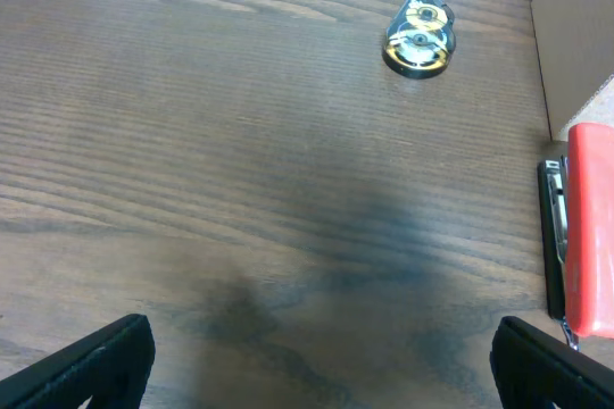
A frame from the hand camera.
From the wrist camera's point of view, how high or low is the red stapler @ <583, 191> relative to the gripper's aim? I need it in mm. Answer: Offset is 5mm up.
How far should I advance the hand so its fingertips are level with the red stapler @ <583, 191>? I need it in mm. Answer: 80mm.
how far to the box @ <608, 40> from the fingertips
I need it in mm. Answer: roughly 205mm
